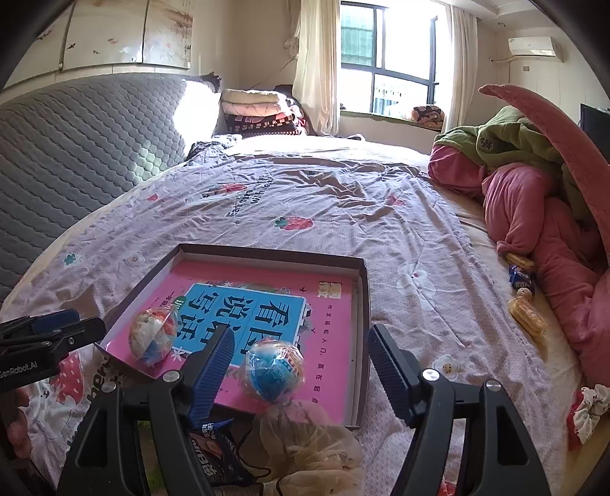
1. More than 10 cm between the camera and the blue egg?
Yep.
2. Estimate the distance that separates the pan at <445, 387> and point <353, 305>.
No pan in view, so I can't say.
